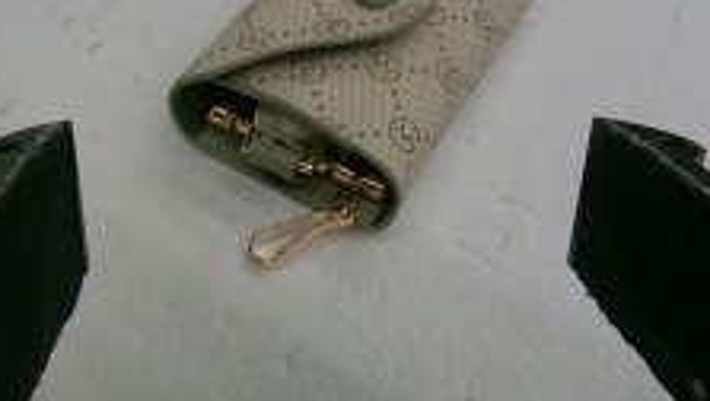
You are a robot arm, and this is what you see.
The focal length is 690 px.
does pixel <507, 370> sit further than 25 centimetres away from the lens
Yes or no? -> no
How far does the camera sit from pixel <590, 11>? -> 23.5 centimetres
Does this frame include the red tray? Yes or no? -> no
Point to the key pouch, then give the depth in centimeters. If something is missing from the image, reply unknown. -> <364, 58>, 16.8 centimetres
